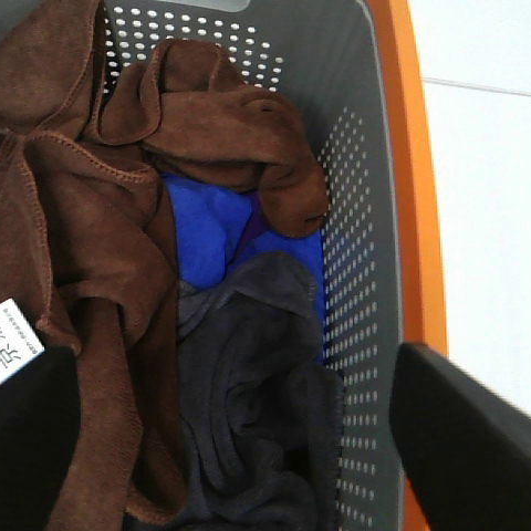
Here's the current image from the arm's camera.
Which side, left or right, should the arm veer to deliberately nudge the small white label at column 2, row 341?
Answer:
left
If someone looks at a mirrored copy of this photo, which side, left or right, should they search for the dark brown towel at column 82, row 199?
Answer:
right
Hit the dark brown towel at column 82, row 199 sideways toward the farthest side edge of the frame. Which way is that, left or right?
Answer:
right
